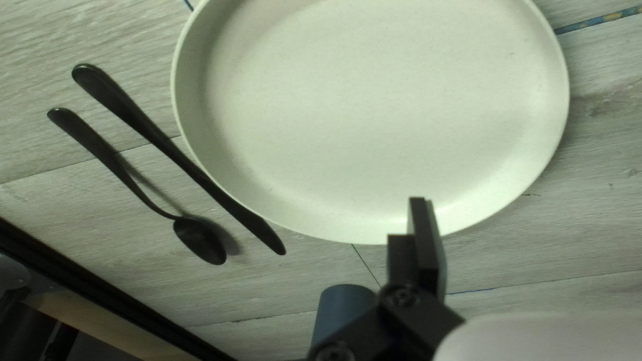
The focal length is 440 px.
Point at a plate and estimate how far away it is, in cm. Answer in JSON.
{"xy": [373, 105], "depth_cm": 29.8}
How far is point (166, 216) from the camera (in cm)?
39.6
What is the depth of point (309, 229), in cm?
38.3
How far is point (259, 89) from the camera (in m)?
0.290
